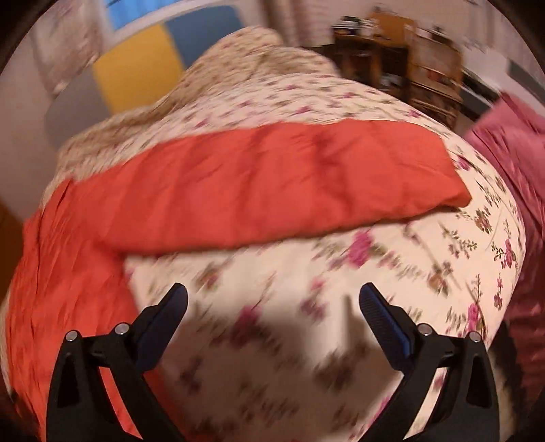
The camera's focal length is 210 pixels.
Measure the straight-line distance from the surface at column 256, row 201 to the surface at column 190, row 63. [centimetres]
Roughly 99.8 centimetres in a straight line.
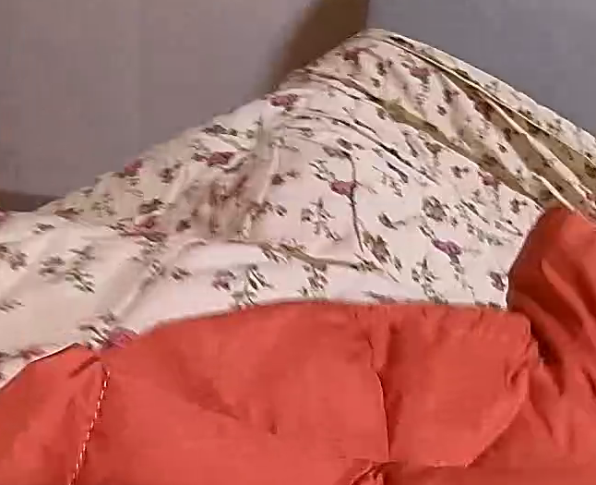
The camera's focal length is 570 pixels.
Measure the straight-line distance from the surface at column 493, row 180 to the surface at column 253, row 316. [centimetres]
Roughly 69.5 centimetres in a straight line.
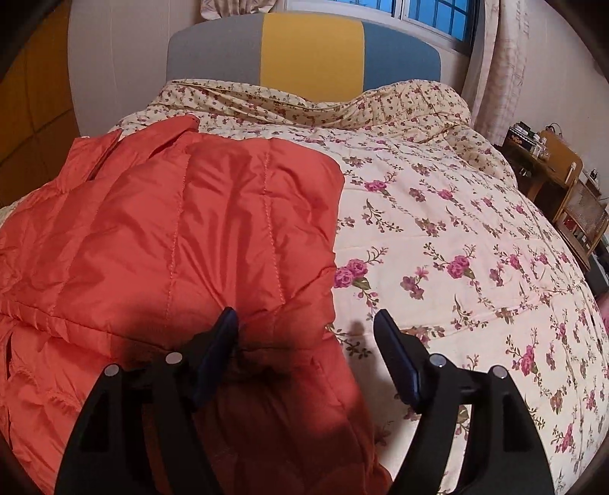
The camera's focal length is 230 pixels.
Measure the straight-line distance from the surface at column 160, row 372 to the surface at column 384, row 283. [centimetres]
Roughly 14.5 centimetres in a straight line.
